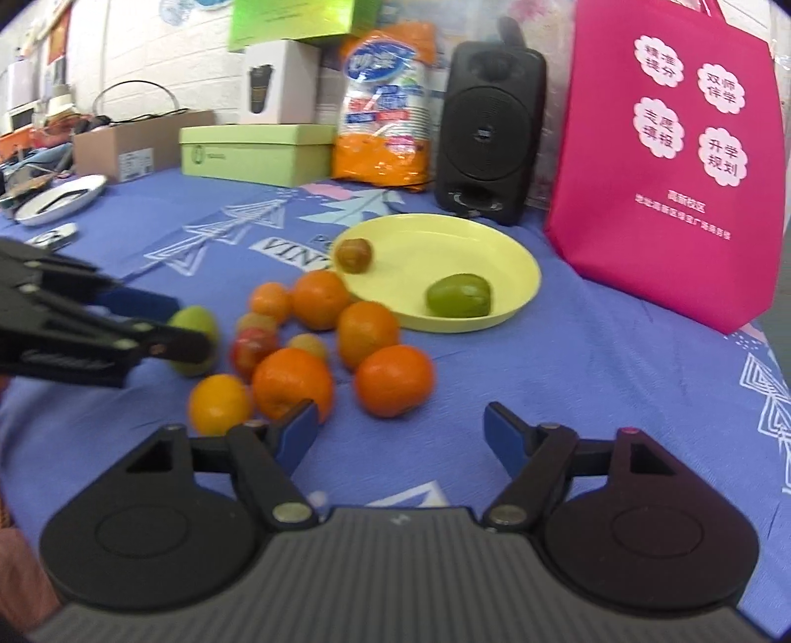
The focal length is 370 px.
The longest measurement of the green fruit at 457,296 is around 2 inches.
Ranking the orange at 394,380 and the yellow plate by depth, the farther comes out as the yellow plate.
